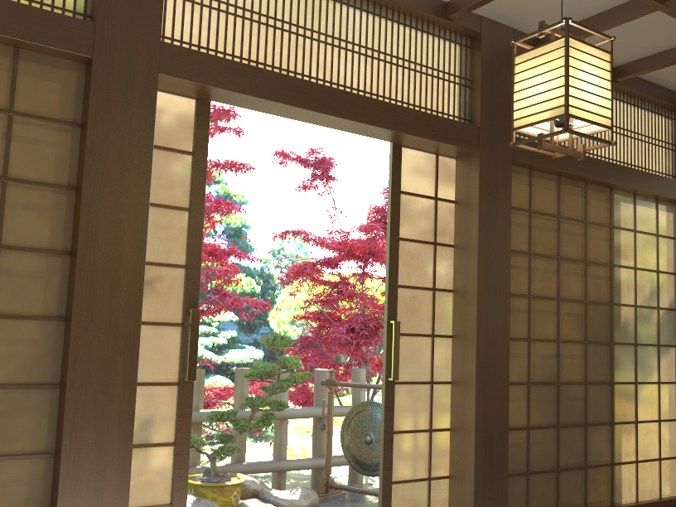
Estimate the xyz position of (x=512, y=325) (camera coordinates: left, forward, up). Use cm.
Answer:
(-99, 413, -41)

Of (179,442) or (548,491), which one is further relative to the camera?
(548,491)

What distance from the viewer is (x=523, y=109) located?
89.9 inches

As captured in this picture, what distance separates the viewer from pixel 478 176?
3.95 metres

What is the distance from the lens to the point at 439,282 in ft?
13.1

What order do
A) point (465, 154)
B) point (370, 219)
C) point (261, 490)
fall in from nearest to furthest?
1. point (465, 154)
2. point (261, 490)
3. point (370, 219)

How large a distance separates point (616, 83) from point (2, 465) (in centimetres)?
408

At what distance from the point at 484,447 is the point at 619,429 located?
1.28m

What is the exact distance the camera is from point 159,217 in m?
3.15

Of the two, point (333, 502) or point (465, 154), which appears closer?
point (465, 154)

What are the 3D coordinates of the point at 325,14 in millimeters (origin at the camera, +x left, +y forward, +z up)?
(62, 3572, 1159)

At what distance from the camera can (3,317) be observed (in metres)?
2.68

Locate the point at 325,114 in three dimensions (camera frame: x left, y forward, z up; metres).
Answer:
(0.06, 3.43, 0.65)

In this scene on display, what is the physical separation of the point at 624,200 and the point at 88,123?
3.46 metres

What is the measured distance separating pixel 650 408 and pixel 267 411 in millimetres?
2702

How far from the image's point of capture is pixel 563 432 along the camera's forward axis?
4.30 m

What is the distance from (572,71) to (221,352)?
8.20 m

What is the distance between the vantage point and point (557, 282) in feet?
14.3

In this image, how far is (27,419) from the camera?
2701mm

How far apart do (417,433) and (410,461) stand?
5.8 inches

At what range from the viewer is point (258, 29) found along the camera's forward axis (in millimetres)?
3359

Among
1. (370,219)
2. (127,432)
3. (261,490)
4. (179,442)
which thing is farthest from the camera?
(370,219)
